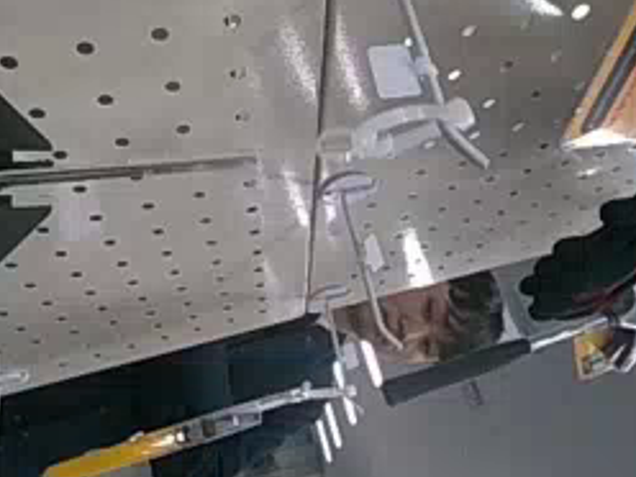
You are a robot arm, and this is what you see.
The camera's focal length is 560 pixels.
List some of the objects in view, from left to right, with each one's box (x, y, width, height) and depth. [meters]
white metal hook: [308, 285, 43, 82], 0.486 m
white metal hook: [321, 172, 84, 179], 0.338 m

